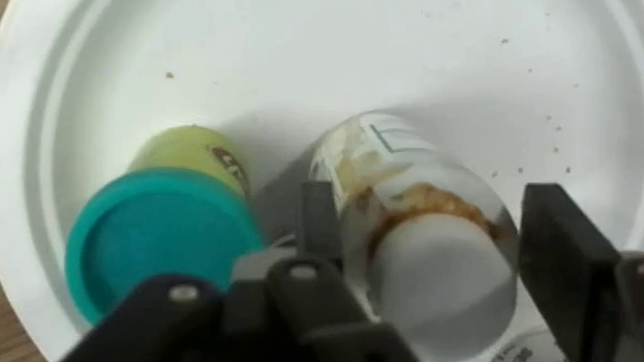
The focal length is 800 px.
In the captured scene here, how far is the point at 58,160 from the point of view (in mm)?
230

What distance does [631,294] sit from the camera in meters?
0.123

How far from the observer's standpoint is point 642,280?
127 mm

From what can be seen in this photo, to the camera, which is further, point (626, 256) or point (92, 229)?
point (92, 229)

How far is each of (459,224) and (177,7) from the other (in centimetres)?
11.0

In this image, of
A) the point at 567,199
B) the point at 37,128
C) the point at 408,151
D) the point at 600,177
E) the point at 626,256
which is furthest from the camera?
the point at 600,177

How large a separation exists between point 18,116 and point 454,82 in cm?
12.7

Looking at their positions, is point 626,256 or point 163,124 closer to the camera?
point 626,256

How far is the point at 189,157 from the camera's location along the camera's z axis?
21.1 centimetres

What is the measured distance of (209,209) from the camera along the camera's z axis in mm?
194

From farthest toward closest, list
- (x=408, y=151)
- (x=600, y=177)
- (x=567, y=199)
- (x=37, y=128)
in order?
(x=600, y=177)
(x=37, y=128)
(x=408, y=151)
(x=567, y=199)

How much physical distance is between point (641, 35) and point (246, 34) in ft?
0.367

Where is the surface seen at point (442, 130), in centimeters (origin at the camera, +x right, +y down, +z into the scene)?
(3.7, -1.6, 24.8)

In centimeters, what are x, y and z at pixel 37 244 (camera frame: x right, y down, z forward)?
(-8.5, 1.9, 23.4)

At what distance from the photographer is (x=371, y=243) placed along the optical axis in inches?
6.62

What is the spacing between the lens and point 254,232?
196 millimetres

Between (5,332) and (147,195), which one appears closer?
(147,195)

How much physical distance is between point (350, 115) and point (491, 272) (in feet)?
0.319

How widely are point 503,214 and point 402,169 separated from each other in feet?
0.077

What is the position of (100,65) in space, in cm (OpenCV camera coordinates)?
(-6.4, -3.3, 22.5)

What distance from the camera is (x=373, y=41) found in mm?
234

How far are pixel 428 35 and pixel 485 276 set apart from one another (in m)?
0.099

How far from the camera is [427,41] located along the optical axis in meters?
0.235
